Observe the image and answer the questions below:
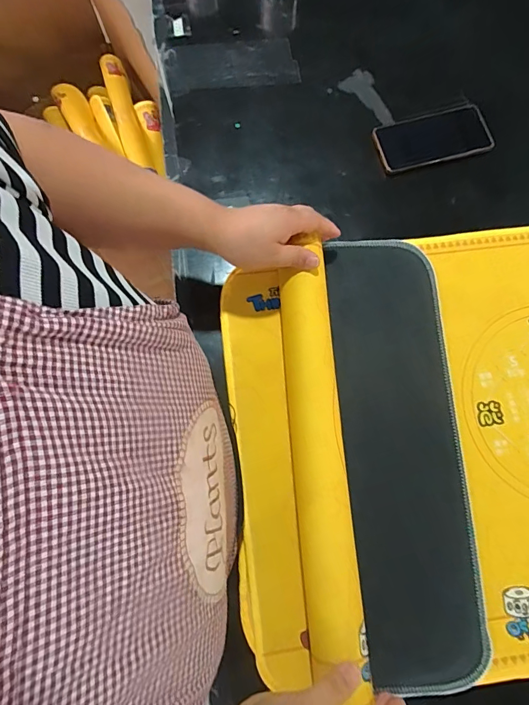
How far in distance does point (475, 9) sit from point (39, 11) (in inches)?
43.52

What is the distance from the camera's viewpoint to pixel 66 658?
0.561ft

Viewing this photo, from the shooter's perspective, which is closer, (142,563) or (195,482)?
(142,563)

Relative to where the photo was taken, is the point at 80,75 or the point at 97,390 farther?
the point at 80,75

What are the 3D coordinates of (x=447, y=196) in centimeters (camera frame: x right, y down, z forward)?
(26.8, -22.8, 56.8)

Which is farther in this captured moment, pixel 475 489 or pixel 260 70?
pixel 260 70

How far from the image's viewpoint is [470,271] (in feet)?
1.654

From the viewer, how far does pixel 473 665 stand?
405mm

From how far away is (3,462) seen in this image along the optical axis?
0.158 metres

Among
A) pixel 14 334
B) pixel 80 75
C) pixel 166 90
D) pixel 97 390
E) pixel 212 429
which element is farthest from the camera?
pixel 80 75

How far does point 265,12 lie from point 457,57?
0.333 metres

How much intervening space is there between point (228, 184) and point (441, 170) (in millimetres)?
314

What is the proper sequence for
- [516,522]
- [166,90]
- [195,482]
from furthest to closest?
[166,90] > [516,522] > [195,482]

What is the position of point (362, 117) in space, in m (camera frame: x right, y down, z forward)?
(0.151, -0.362, 0.597)

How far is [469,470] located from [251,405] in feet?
0.872

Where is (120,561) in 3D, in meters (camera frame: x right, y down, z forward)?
(-0.073, 0.106, 0.197)

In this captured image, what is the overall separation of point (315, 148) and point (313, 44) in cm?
20.0

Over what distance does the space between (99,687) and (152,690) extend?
40mm

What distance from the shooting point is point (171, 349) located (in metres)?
0.259

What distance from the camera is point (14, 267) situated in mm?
187

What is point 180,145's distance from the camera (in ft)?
1.910

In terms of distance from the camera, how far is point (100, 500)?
0.190 m

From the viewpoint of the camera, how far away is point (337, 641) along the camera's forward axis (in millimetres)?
366
